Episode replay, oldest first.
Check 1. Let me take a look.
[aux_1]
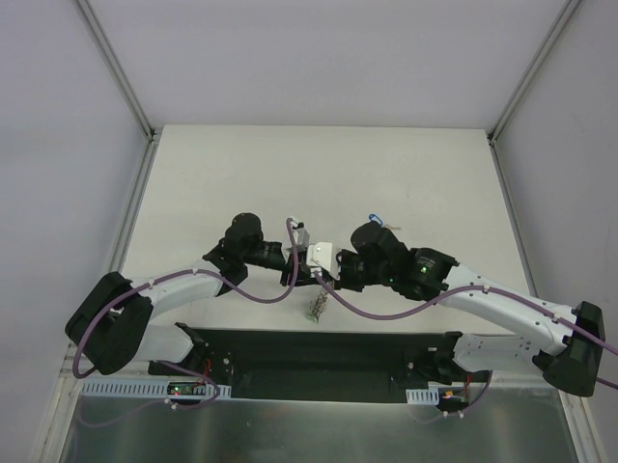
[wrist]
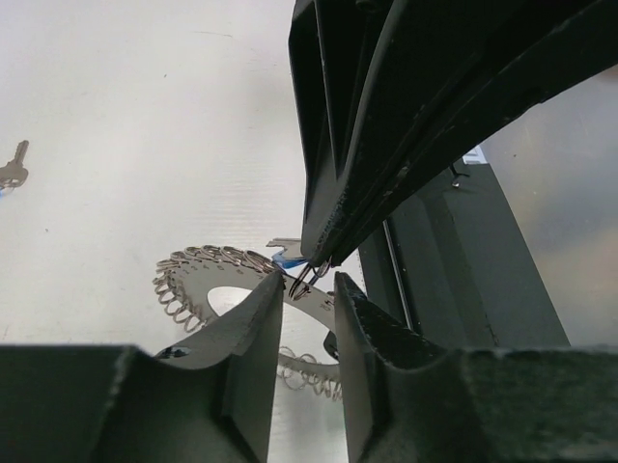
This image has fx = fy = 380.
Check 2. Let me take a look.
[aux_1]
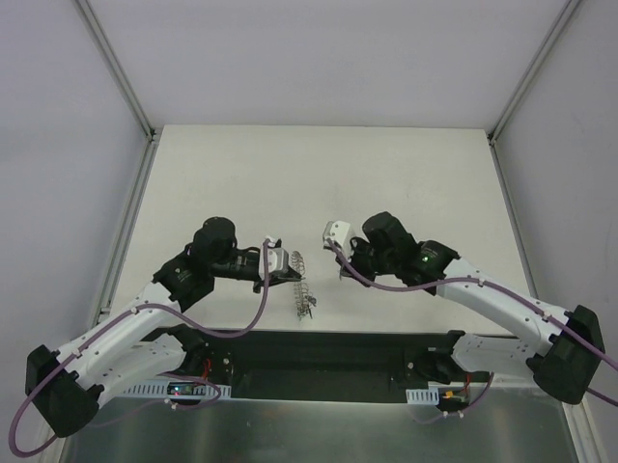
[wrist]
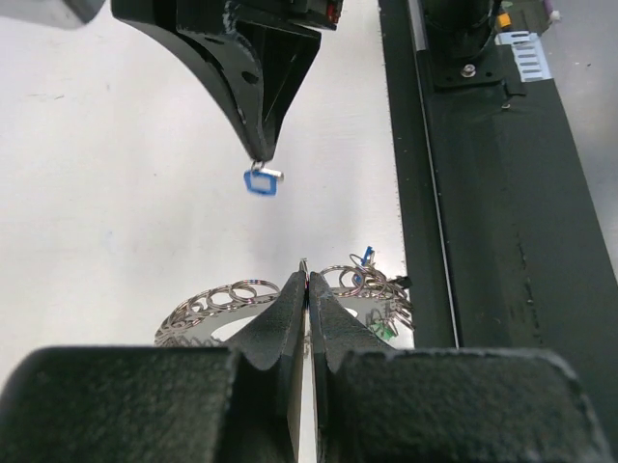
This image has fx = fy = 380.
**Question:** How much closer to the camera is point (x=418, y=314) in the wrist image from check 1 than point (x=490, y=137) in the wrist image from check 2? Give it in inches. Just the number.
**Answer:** 2.1

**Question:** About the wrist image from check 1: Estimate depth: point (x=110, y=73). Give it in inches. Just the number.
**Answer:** 15.9

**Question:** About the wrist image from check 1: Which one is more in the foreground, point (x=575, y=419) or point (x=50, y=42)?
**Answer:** point (x=575, y=419)

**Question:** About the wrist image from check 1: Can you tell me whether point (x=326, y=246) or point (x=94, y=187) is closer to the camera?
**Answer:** point (x=326, y=246)

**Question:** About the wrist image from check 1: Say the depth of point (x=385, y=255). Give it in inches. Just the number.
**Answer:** 13.6

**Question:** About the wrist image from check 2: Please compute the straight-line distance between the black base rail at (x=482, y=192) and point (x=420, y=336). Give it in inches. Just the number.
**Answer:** 5.7

